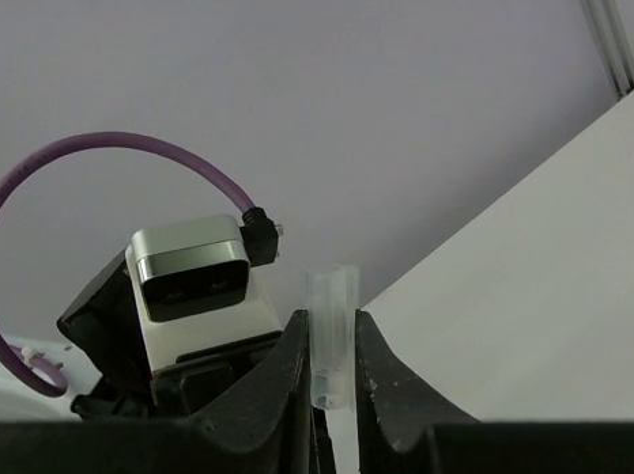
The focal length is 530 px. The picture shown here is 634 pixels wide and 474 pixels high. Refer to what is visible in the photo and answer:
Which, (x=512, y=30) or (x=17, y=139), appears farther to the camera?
(x=512, y=30)

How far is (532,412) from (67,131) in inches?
23.22

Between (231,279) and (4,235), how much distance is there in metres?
0.554

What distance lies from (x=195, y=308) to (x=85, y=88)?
499 millimetres

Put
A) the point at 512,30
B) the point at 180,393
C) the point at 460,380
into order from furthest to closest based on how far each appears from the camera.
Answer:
1. the point at 512,30
2. the point at 460,380
3. the point at 180,393

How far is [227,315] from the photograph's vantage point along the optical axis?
0.230 meters

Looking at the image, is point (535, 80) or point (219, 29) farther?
point (535, 80)

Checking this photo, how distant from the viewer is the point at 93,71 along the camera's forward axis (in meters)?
0.623

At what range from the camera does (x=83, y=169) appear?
25.74 inches

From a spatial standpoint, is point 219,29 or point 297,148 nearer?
point 219,29

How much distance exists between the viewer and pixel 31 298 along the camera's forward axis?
0.687 m

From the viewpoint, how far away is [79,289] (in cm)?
69.9

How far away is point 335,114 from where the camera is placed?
71.4cm

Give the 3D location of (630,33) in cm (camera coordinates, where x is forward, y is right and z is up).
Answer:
(74.8, 45.2, 29.4)

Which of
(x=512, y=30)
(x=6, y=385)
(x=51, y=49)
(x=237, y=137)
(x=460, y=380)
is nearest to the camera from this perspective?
(x=6, y=385)

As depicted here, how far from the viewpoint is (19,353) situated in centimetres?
37.1

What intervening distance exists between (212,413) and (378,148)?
0.690 meters

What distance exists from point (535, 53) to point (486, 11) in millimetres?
103

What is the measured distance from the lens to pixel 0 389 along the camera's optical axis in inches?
14.59

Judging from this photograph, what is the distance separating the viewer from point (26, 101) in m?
0.615

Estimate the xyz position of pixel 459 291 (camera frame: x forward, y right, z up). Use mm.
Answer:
(657, 178, -68)

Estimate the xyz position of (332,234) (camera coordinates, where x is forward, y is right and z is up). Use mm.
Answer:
(771, 23, 4)

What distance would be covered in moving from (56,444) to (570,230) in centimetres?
67.2
